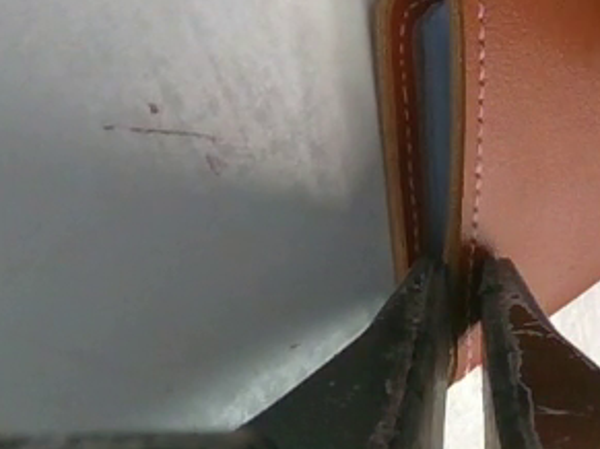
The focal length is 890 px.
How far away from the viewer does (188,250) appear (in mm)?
122

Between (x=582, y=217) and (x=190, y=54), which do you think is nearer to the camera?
(x=190, y=54)

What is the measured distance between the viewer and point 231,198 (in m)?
0.12

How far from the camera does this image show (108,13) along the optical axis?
0.344 feet

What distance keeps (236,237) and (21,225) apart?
3.0 centimetres

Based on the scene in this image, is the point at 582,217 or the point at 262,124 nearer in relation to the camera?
the point at 262,124

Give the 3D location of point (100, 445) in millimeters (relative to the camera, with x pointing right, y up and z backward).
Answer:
(-7, -8, -36)

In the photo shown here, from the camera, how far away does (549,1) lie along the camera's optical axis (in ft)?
0.43

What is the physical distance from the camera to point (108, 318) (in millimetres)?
118

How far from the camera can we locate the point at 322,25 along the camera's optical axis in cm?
12.5

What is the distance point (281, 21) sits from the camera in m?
0.12

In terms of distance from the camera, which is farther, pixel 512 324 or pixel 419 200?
pixel 419 200

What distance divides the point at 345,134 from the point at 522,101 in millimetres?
28

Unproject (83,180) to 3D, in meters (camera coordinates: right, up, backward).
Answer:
(-0.024, 0.005, -0.110)

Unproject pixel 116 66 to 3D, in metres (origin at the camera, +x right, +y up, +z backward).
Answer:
(-0.021, 0.018, -0.108)

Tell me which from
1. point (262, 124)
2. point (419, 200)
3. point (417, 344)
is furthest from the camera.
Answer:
point (419, 200)

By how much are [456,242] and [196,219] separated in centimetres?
4.0

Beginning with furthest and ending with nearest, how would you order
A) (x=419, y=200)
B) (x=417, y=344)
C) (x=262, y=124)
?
(x=419, y=200)
(x=262, y=124)
(x=417, y=344)

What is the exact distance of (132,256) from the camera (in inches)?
4.61

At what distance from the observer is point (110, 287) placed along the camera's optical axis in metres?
0.12

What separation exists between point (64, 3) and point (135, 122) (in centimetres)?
1.6

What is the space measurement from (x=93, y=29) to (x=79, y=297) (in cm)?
3.2
